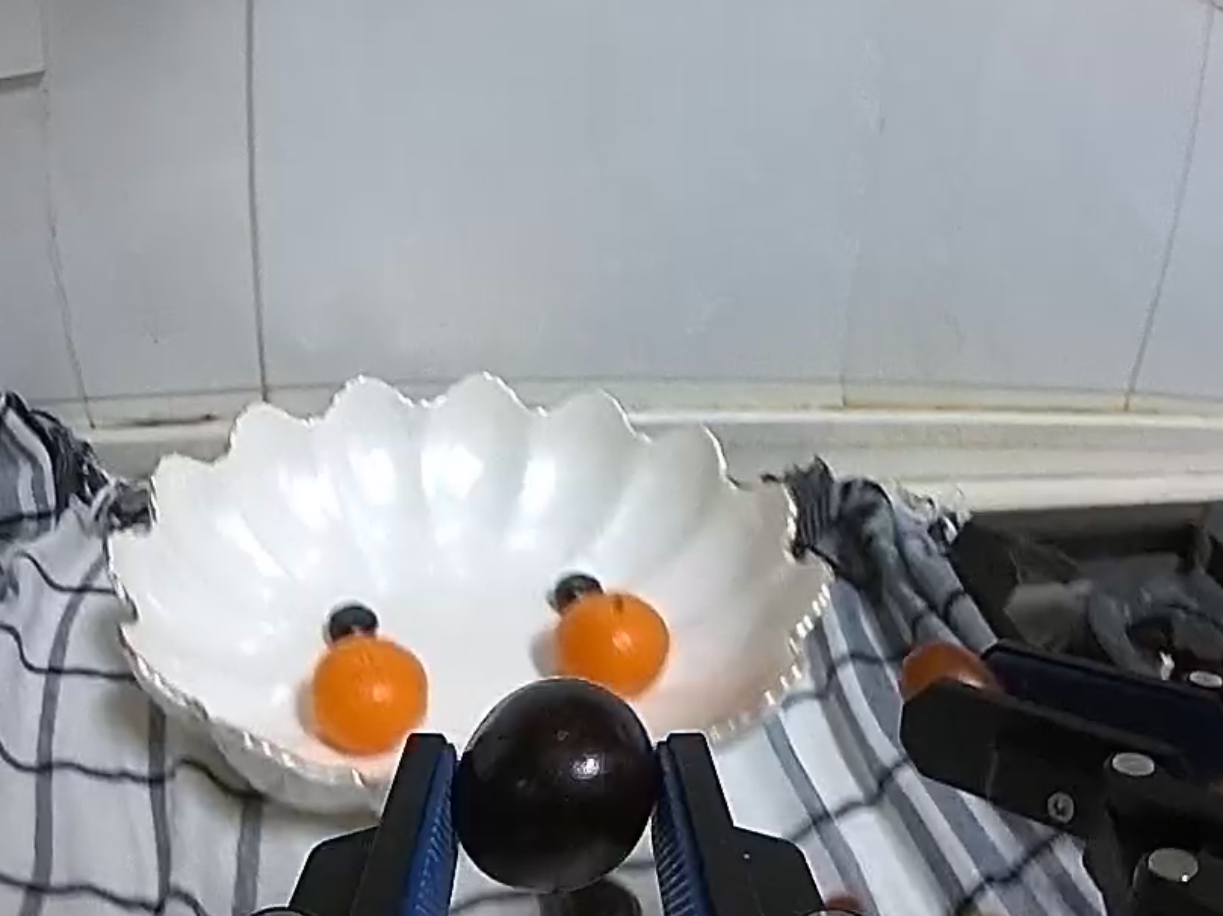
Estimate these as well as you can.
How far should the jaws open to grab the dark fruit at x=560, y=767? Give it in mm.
24 mm
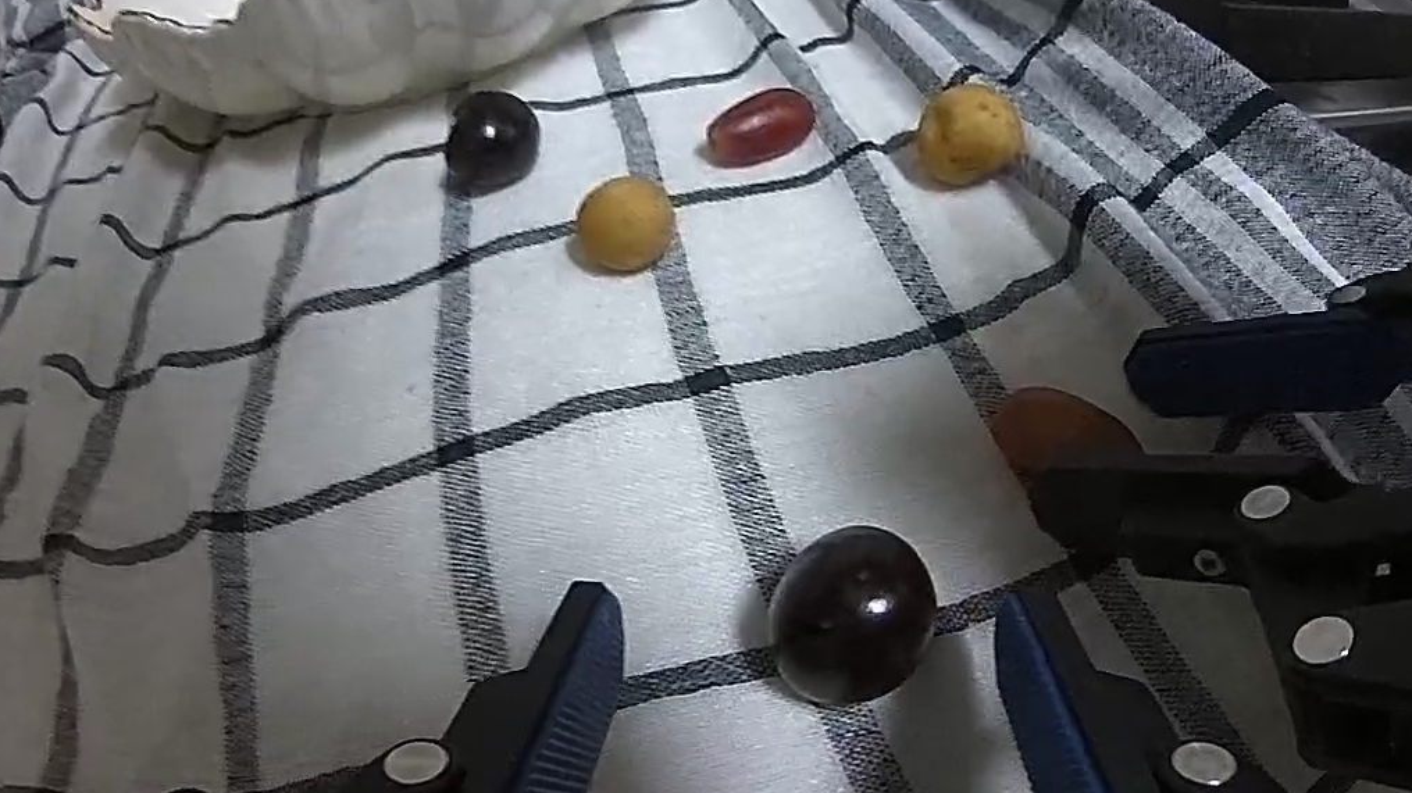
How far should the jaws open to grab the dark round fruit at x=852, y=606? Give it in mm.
26 mm
